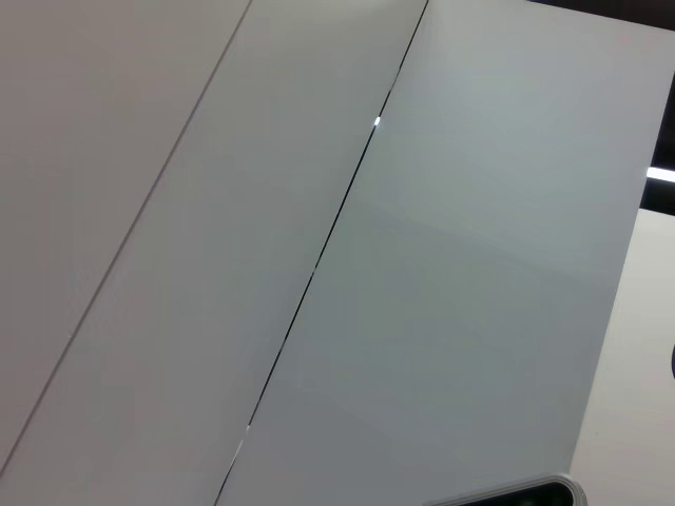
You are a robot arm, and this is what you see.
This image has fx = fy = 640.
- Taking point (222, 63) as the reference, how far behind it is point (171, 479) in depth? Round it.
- 0.12 m
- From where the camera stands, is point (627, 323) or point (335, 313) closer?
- point (335, 313)
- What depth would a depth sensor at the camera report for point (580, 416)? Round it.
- 0.79 m
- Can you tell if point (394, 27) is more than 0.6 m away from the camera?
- yes
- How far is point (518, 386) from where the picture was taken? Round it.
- 0.81 m
